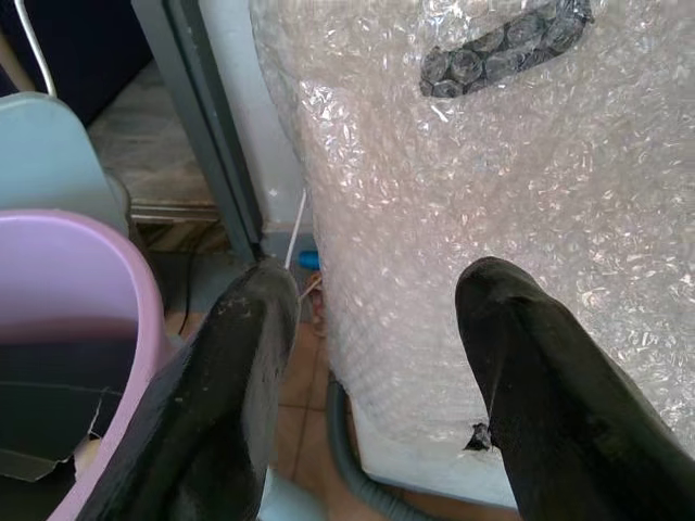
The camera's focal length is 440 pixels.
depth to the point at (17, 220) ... 36.3 cm
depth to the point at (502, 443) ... 8.2 cm
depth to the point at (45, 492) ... 32.1 cm
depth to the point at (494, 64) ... 15.1 cm
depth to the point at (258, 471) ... 7.2 cm
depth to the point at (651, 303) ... 19.1 cm
